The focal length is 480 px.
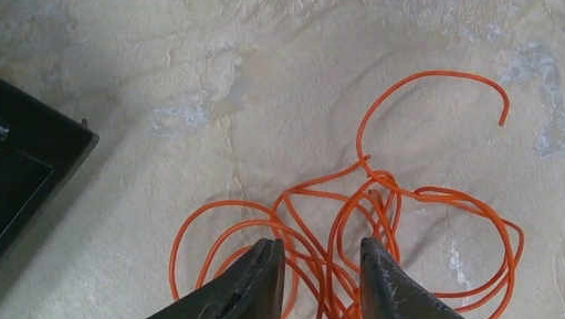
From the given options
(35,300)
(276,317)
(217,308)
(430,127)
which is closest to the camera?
(217,308)

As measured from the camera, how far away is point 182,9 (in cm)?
19.4

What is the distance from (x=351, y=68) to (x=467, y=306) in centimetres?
11.8

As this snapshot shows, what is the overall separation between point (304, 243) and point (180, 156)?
0.197 ft

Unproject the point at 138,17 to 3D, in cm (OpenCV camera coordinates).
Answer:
(-5.4, -5.5, 19.2)

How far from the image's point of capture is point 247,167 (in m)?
0.195

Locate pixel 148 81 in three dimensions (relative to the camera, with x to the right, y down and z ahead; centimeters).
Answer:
(-5.1, -3.0, 19.1)

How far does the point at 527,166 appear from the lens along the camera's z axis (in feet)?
0.689

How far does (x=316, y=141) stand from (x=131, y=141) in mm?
72

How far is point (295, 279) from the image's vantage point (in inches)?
7.69

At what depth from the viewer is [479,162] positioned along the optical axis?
20.7 cm

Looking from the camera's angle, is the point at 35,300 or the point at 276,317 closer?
the point at 276,317

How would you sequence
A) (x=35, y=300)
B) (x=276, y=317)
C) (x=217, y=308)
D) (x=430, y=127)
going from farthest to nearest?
(x=430, y=127), (x=35, y=300), (x=276, y=317), (x=217, y=308)

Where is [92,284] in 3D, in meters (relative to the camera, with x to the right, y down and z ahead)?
(-0.070, 0.047, 0.186)

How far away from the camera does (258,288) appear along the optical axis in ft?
0.344

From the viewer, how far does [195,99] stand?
193 millimetres

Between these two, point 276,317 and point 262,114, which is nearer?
point 276,317

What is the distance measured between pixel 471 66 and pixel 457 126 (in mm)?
29

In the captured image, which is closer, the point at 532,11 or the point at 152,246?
the point at 152,246

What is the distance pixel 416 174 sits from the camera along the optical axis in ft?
0.667

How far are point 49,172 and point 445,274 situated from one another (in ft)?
0.518

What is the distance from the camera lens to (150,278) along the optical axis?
0.619ft

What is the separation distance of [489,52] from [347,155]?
8.3 centimetres
